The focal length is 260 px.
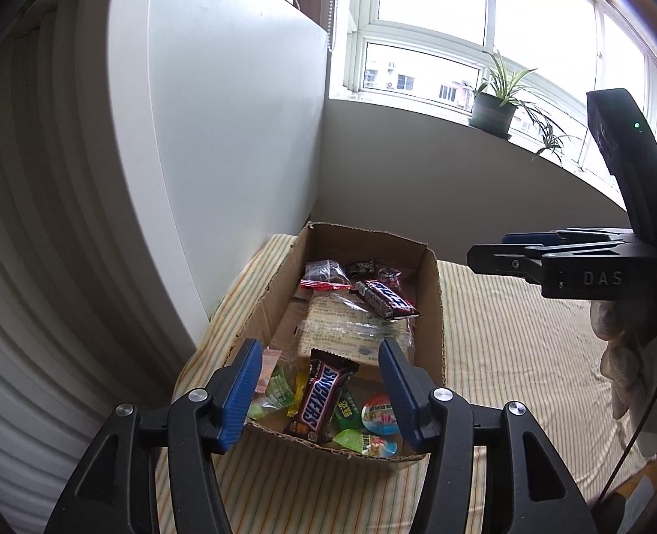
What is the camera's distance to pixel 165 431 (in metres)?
0.06

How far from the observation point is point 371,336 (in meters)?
0.23

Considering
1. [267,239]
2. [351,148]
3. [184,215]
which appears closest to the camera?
[184,215]

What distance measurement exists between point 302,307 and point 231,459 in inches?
7.28

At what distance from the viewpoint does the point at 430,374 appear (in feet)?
0.67

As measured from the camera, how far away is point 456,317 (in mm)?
313

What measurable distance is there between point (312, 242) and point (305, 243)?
0.02 metres

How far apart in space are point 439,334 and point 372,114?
0.62 m

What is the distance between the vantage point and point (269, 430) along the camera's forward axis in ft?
0.48

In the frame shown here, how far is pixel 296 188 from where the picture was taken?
1.780ft

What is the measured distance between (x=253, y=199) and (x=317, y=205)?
0.51 meters

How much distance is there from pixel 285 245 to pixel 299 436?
0.928ft

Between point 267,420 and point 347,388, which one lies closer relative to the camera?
point 267,420

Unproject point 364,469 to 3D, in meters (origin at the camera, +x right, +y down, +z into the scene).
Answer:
(0.032, 0.170, 0.173)

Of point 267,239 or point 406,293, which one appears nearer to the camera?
point 406,293

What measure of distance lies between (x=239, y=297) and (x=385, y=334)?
0.18 metres

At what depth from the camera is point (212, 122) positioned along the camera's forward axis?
199 mm

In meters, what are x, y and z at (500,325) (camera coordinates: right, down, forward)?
(0.241, 0.079, 0.305)

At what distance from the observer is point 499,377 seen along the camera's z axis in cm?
24.6

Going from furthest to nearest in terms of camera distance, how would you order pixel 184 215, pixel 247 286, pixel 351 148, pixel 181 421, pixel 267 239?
pixel 351 148, pixel 267 239, pixel 247 286, pixel 184 215, pixel 181 421

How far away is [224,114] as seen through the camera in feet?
0.70

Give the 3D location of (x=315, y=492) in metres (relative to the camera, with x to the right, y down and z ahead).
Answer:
(-0.009, 0.180, 0.154)
